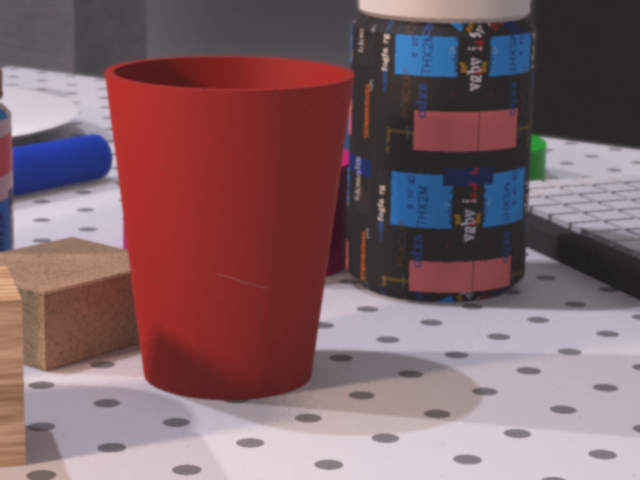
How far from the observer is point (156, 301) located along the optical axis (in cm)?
60.4

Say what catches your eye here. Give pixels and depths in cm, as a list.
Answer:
- cup (228,215): 58.4 cm

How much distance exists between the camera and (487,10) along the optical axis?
709 mm

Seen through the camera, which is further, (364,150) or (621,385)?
(364,150)

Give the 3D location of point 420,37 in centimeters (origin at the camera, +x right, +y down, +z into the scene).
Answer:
(4.0, -8.2, 70.7)

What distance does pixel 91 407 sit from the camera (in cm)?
59.7

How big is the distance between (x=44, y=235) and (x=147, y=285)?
0.25 meters

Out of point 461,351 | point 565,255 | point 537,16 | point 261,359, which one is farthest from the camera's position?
point 537,16

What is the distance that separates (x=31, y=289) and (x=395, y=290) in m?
0.17

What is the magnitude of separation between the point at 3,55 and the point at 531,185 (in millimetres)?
1387

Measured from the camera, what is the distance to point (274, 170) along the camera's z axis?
0.58 metres

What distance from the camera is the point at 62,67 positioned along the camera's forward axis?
83.39 inches

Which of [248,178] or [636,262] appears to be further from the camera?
[636,262]

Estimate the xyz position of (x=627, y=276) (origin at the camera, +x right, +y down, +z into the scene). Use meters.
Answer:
(0.131, 0.016, 0.751)

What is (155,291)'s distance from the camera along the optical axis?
0.60 meters

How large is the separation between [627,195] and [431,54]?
20.8 cm

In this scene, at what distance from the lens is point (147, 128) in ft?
1.91

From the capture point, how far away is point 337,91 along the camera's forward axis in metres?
0.59
